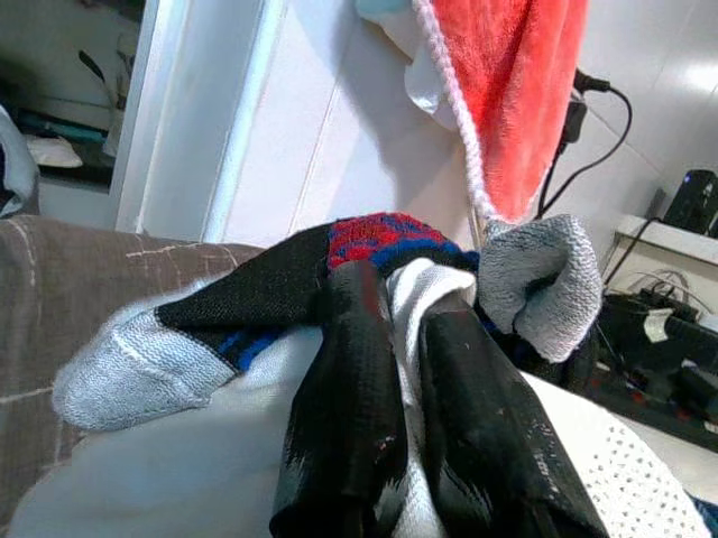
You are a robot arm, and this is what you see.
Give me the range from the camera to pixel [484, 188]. About 28.3 cm
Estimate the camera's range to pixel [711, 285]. About 76.5 cm
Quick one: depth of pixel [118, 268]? About 23.6 cm
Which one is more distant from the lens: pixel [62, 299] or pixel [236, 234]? Pixel [236, 234]
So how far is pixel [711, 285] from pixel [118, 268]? About 89.6 cm
